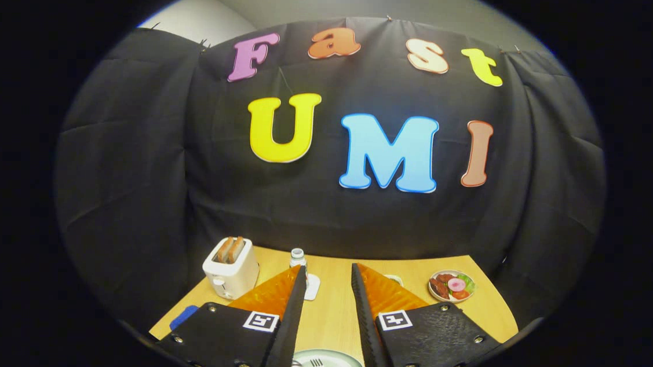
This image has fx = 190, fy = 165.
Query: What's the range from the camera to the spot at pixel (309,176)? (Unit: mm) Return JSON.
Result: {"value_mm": 629}
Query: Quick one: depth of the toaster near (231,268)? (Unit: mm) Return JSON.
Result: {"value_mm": 406}
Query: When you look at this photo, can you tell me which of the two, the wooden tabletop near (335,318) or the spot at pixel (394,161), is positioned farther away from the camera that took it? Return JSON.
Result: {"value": "spot at pixel (394,161)"}
